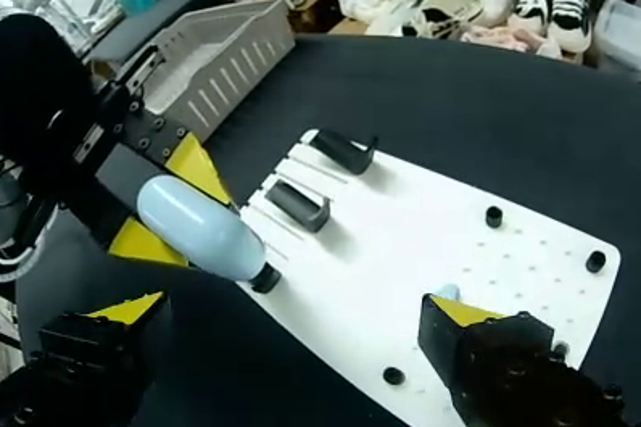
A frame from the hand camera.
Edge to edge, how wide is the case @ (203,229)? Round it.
2cm
